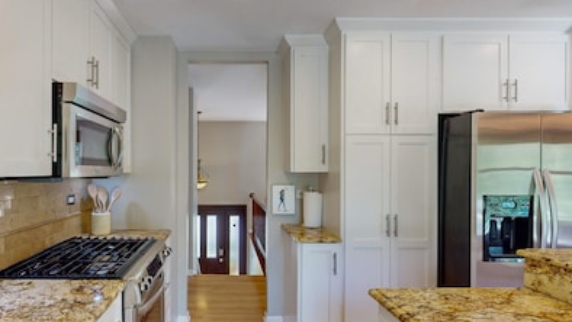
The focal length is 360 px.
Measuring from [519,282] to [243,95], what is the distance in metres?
3.91

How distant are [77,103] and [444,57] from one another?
2.51 m

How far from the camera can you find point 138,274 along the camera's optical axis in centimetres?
153

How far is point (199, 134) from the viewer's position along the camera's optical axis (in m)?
8.03

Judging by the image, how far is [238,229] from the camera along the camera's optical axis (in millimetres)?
8301

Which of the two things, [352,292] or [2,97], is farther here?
[352,292]

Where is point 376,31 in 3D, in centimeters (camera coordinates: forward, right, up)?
(276, 62, 94)

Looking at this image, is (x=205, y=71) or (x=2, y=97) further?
(x=205, y=71)

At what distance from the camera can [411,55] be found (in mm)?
2806

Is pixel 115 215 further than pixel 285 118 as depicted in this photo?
No

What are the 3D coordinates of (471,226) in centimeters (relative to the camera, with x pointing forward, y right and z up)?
(248, 112, -42)

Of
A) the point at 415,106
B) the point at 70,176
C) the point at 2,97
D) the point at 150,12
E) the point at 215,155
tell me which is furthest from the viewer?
the point at 215,155

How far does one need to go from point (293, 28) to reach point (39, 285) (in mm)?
2374

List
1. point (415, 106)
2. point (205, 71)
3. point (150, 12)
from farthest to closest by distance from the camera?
point (205, 71) → point (415, 106) → point (150, 12)

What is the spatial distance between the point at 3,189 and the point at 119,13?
4.61ft

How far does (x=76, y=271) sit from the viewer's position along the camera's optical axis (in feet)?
4.68

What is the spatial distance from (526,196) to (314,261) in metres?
1.38

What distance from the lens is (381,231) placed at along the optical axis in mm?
2730

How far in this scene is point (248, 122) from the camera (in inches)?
327

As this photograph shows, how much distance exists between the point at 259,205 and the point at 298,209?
305 cm

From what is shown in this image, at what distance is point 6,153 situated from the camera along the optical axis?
1085mm

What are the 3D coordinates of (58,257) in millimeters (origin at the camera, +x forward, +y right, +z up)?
(1629, -1169, -496)

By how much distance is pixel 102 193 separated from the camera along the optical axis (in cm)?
237
